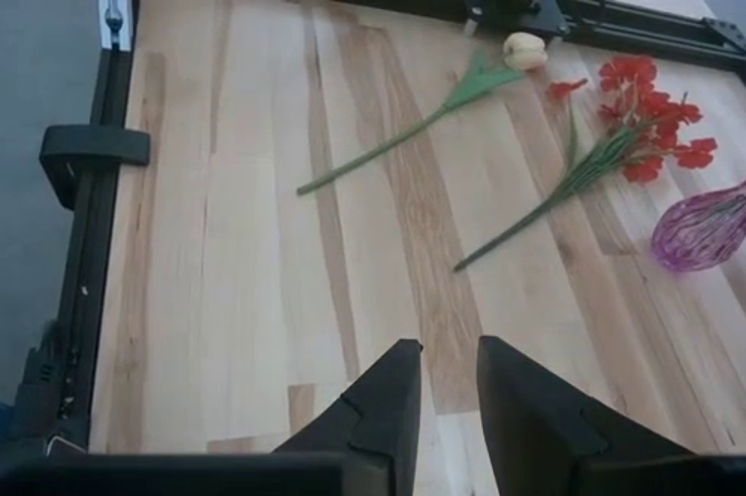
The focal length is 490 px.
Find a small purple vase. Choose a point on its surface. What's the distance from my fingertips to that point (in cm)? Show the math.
Where the fingertips would meet: at (449, 353), depth ≈ 10.9 cm
Small purple vase: at (704, 224), depth ≈ 38.4 cm
Forward = object depth − fingertip depth = 38.4 − 10.9 = 27.5 cm
Right of the fingertips ≈ 23.1 cm
Down from the fingertips ≈ -5.6 cm
Straight-line distance = √(forward² + right² + down²) = √(27.5² + 23.1² + (-5.6)²) = 36.3 cm
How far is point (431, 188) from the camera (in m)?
0.386
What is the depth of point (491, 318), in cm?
34.3
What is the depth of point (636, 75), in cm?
51.4
